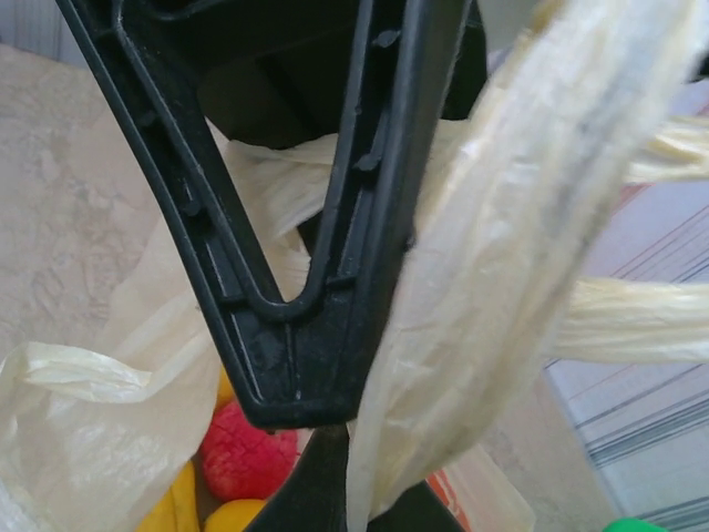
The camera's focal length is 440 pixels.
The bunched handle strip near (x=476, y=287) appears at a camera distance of 7.4 centimetres.
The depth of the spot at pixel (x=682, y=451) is 47.7 centimetres.
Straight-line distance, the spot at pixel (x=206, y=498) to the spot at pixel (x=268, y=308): 26.9 centimetres.
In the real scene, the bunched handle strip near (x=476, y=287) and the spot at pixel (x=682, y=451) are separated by 56.7 centimetres, point to point.
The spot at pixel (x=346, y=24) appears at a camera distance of 8.6 centimetres.
